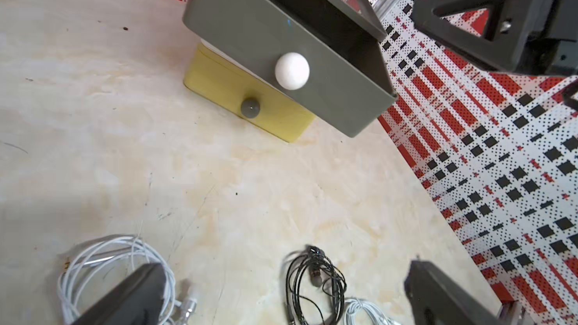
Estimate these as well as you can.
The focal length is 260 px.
Please report the left/right offset of the mustard bottom drawer at column 217, row 79 from the gripper. Roughly is fine. Don't use digits.
Answer: Left ten centimetres
Along the approach direction, how far must the gripper still advance to reach the mustard bottom drawer at column 217, row 79? Roughly is fine. Don't use digits.
Answer: Thirty centimetres
